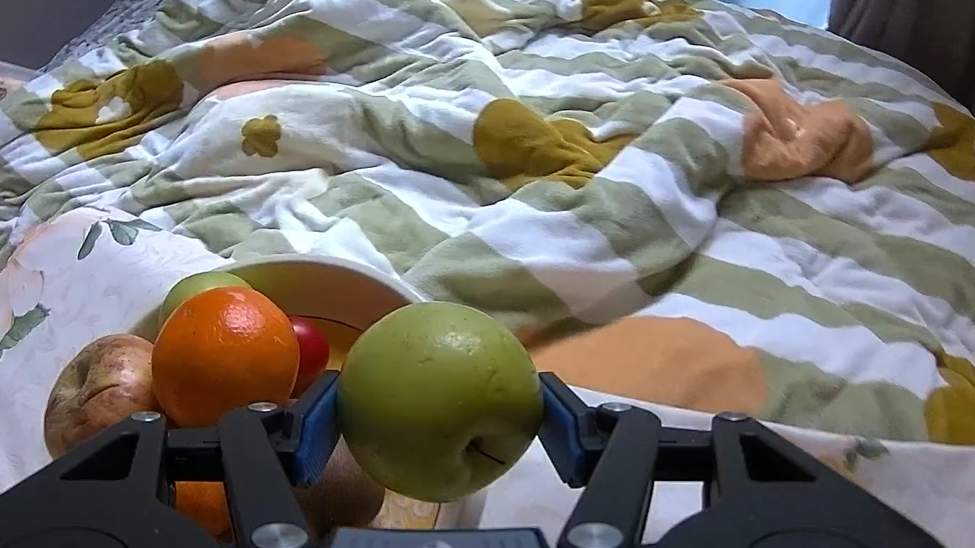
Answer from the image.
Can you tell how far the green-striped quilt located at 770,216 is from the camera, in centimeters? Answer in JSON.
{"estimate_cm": 51.0}
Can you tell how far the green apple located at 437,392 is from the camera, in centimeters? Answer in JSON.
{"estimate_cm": 11.0}
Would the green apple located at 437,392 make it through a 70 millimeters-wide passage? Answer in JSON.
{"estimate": true}
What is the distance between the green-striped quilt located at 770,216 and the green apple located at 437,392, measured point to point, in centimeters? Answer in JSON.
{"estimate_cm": 55.0}
